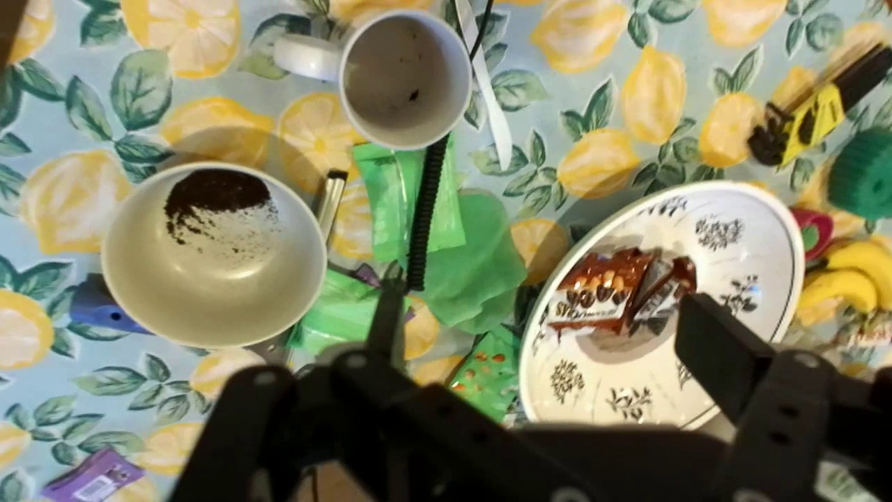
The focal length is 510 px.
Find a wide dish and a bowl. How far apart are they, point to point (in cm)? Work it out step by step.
Wide dish: pixel (752, 230), depth ≈ 51.1 cm
Bowl: pixel (223, 299), depth ≈ 40.8 cm
Difference across the image ≈ 48.7 cm
Depth difference = 51.1 − 40.8 = 10.3 cm
Distance = √(difference across the image² + depth difference²) = √(48.7² + 10.3²) = 49.8 cm
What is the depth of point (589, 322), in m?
0.51
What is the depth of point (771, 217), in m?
0.48
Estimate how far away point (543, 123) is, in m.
0.46
